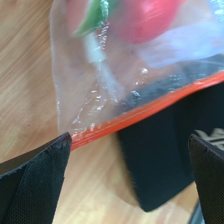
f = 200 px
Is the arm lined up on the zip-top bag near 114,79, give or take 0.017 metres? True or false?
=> false
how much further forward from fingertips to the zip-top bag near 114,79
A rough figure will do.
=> roughly 0.10 metres
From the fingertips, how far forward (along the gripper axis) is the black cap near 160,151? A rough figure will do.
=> roughly 0.04 metres
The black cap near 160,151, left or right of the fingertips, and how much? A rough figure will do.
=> right 0.04 metres
